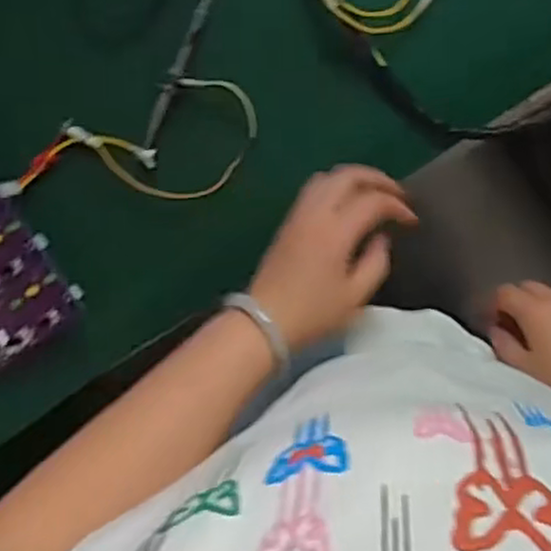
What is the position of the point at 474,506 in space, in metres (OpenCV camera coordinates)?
(0.067, 0.078, 0.244)

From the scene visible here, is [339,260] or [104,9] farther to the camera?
[104,9]

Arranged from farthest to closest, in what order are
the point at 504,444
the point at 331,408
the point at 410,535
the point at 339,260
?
the point at 339,260
the point at 331,408
the point at 504,444
the point at 410,535

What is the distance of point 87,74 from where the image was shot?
60.8 cm

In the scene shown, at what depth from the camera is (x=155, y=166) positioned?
588 mm

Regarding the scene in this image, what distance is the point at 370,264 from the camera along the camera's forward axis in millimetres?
489

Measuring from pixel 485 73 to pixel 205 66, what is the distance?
22.1 centimetres

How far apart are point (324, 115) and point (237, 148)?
7.5 cm

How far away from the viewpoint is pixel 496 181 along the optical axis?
1.433 metres

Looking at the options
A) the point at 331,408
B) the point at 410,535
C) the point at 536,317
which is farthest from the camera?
the point at 536,317

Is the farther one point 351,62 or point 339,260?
point 351,62

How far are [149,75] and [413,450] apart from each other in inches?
16.81

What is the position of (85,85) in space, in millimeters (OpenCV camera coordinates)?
(-152, -156, 610)

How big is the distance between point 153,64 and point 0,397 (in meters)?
0.333

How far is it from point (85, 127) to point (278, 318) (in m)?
0.249

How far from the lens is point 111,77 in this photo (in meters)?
0.603

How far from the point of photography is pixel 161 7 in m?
0.582

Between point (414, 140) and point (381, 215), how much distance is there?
4.11 inches

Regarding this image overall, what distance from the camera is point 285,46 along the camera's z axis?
1.834 feet

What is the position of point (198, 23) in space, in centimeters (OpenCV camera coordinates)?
(-6.0, -19.8, 57.5)

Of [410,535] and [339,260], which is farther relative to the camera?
[339,260]

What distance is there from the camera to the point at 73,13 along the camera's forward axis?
601 millimetres

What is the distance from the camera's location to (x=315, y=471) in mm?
262
